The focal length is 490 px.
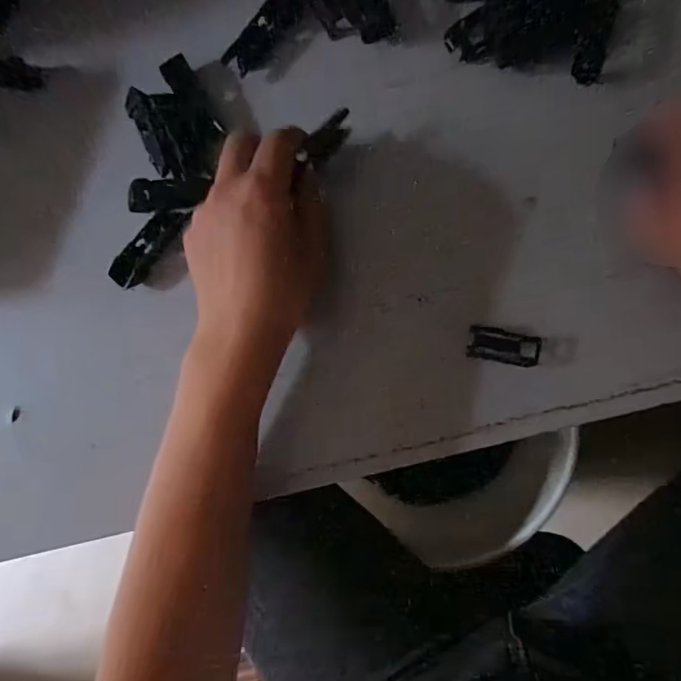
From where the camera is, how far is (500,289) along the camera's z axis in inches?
11.73

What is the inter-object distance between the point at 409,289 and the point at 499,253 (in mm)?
59

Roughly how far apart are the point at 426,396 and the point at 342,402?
52 millimetres

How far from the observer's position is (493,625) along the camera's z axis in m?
0.424

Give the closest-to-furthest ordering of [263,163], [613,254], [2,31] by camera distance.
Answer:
[263,163], [613,254], [2,31]

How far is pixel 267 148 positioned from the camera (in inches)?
10.01

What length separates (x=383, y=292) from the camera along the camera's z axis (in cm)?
30.8

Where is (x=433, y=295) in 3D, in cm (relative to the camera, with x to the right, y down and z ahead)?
(5.8, -2.8, 30.4)

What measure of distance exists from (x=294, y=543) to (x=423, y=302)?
25.6 centimetres

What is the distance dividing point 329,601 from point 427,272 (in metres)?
0.296

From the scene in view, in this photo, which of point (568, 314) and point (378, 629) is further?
point (378, 629)

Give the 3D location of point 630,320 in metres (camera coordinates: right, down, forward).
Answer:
(0.163, -0.011, 0.275)

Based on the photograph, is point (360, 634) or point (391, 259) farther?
point (360, 634)

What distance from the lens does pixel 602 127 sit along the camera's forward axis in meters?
0.282

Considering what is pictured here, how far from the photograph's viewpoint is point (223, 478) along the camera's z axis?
0.262 m

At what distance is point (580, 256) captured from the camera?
0.946 feet

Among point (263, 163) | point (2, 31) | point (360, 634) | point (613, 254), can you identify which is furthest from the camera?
point (360, 634)

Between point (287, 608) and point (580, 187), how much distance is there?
389mm

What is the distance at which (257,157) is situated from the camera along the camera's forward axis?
25.4 cm

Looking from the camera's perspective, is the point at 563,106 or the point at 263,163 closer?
the point at 263,163

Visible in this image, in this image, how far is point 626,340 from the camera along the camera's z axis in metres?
0.276

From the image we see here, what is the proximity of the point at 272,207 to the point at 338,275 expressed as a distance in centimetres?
7.0

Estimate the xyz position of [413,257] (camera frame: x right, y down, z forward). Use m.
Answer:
(0.046, -0.052, 0.308)
